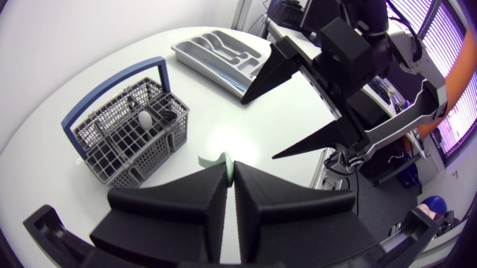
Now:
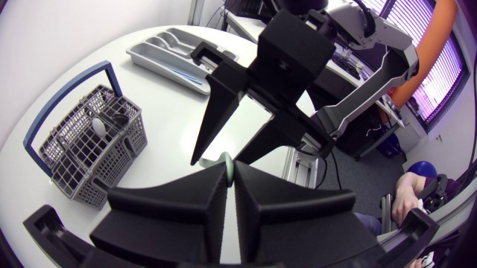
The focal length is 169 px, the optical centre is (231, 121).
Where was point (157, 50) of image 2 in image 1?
[202, 50]
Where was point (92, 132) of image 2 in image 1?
[136, 123]
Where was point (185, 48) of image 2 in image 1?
[229, 52]
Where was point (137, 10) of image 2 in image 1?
[183, 7]
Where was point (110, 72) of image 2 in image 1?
[163, 68]
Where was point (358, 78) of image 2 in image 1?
[389, 103]
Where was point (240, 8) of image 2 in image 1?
[282, 18]
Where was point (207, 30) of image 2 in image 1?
[250, 37]
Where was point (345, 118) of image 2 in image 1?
[374, 145]
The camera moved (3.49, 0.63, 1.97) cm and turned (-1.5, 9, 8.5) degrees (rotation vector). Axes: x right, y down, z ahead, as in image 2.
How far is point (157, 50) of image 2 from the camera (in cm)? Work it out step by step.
In image 1: (202, 50)
Lens distortion: too large to triangulate
Depth by eye ≈ 54.3 cm
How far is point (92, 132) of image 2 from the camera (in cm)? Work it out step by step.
In image 1: (136, 123)
Lens distortion: too large to triangulate
Depth by eye ≈ 22.8 cm
